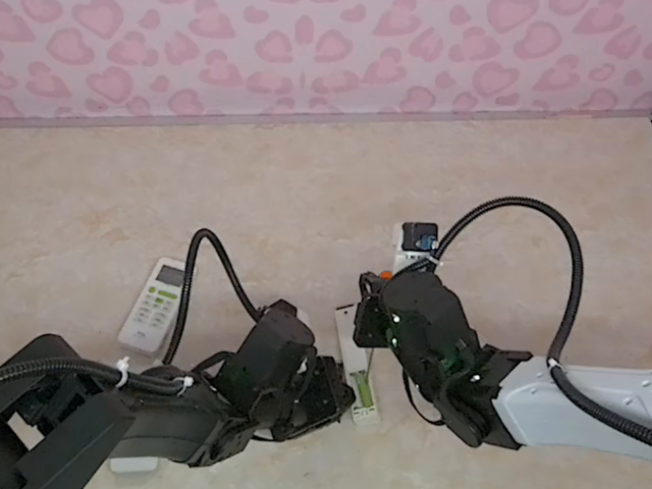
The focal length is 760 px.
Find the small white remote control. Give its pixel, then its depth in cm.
(149, 465), 88.2 cm
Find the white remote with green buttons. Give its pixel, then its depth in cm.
(158, 300), 100.1 cm
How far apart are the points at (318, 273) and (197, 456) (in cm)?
42.1
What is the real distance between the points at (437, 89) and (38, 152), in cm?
64.4
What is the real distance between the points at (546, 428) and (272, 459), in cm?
36.3
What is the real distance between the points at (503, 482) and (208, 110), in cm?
70.3
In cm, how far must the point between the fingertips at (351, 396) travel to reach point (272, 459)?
11.9
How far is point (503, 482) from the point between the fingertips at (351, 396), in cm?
19.3
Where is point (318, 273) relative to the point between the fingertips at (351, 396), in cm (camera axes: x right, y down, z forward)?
-3.1, -13.1, 14.0
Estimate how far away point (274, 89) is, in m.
1.228
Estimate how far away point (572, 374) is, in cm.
61.0
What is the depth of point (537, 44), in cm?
116.2
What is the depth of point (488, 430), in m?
0.677
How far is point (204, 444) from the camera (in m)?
0.662
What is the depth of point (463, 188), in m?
1.144
